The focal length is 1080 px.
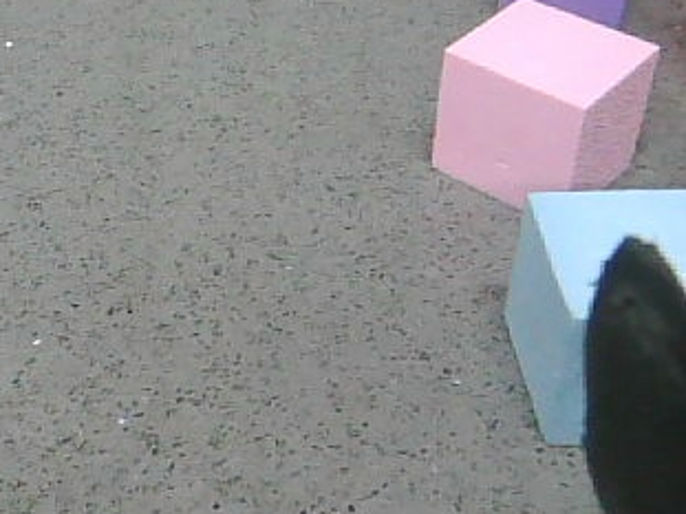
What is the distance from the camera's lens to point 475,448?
0.366m

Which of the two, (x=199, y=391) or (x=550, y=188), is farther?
(x=550, y=188)

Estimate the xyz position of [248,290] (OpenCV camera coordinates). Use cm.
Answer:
(-3.6, 1.3, 41.3)

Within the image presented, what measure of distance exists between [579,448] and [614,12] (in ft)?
0.854

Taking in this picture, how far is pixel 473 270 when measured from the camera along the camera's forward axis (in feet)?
1.407

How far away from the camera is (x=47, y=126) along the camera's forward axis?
48.4 cm

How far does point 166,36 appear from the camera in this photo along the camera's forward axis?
551 millimetres

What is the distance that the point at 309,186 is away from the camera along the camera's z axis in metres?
0.463

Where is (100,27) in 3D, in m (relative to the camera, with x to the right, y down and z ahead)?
(-0.128, -0.120, 0.554)

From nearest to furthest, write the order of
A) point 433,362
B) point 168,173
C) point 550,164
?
point 433,362, point 550,164, point 168,173

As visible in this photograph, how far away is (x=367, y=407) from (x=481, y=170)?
5.08 inches

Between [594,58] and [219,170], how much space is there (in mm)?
161

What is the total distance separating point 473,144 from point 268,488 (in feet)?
0.579

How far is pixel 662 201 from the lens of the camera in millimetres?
372

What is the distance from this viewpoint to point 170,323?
39.8 centimetres

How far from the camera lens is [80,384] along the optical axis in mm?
373

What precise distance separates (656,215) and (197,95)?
232mm

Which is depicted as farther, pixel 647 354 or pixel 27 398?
pixel 27 398

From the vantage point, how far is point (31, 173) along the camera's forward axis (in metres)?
0.459

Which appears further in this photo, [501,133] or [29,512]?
[501,133]

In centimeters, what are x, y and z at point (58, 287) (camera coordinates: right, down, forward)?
(-10.8, 1.2, 40.8)

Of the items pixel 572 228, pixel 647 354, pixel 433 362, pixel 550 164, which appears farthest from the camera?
pixel 550 164

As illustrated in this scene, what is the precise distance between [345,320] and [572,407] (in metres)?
0.088
